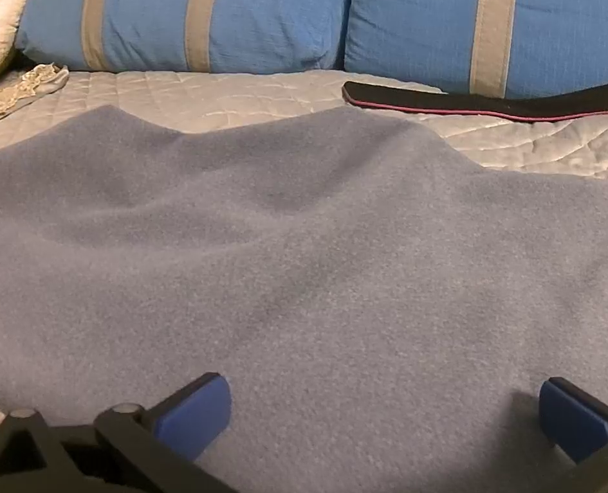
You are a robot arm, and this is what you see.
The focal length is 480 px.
[request] Which sits closer to the camera, the quilted bed at (580, 139) or the black strap at (515, 105), in this frame? Reply in plain English.
[reply] Should be the quilted bed.
[request] Tell me the distance between the camera and the spot at (69, 341). Give it in m. Reply in plain English.
[reply] Depth: 0.158 m.
[request] When you look at this picture and think about how far things are from the camera, which would you say is nearer, the spot at (554, 344) or the spot at (545, 243)? Reply in plain English.
[reply] The spot at (554, 344), I think.
[request] Tell me: the spot at (203, 479) or the grey-blue fleece garment at (386, 254), which is nearer the camera? Reply in plain English.
[reply] The spot at (203, 479) is closer.
[request] Which is the more faraway one, the spot at (297, 99) or the spot at (86, 434)? Reply in plain English.
[reply] Looks like the spot at (297, 99).
[request] Tell me the distance between the grey-blue fleece garment at (386, 254) and the black strap at (515, 105). Give it in m. Reply in plain English.
[reply] Approximately 0.346 m.
